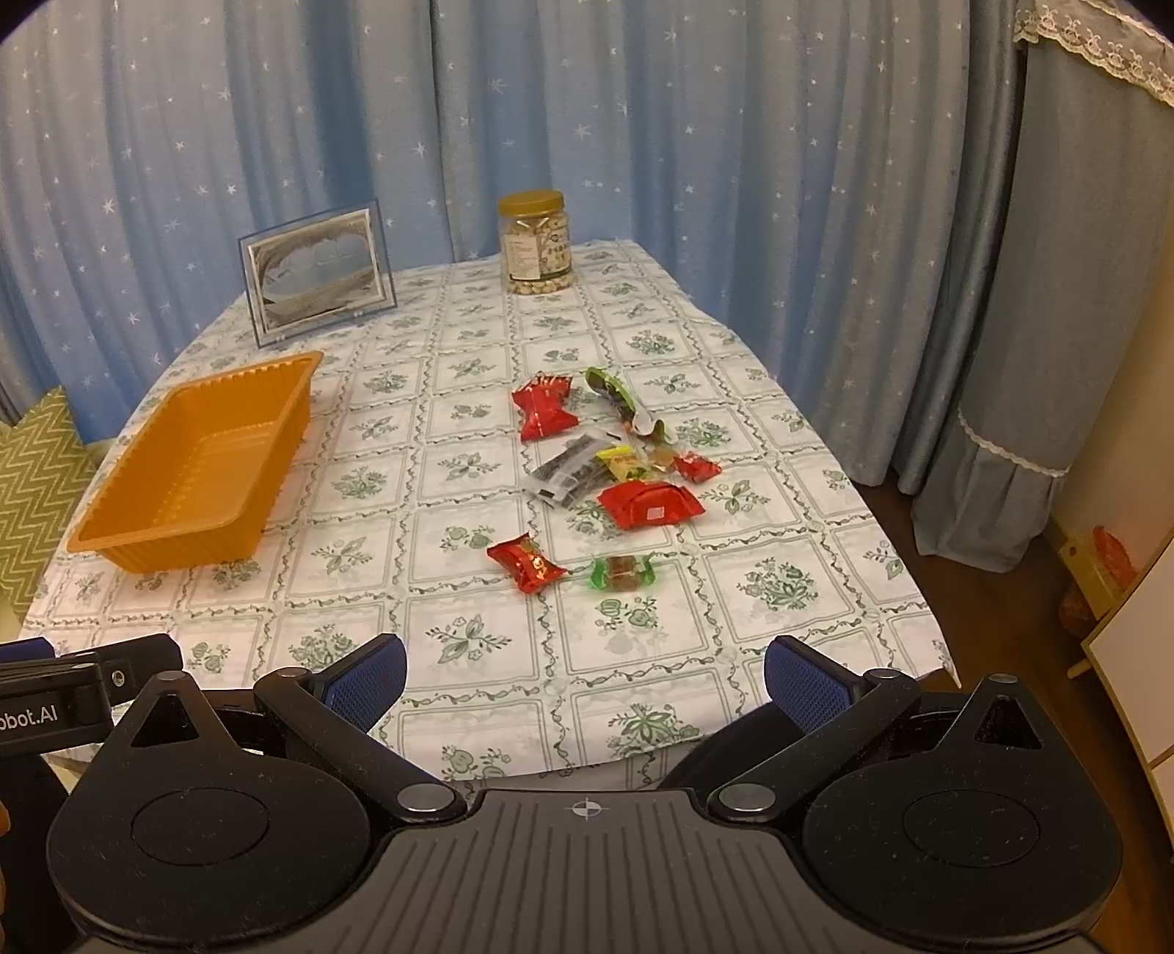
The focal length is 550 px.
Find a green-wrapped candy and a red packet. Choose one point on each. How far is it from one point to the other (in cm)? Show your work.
Green-wrapped candy: at (622, 572), depth ≈ 35.1 cm
Red packet: at (526, 561), depth ≈ 35.7 cm
Difference in the image plane ≈ 6.3 cm
Depth difference = 35.7 - 35.1 = 0.6 cm
Total distance = √(difference in the image plane² + depth difference²) = √(6.3² + 0.6²) = 6.3 cm
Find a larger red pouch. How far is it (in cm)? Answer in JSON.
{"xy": [649, 503], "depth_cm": 38.6}
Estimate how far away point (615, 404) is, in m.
0.48
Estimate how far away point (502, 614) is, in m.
0.35
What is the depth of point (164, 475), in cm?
46.4
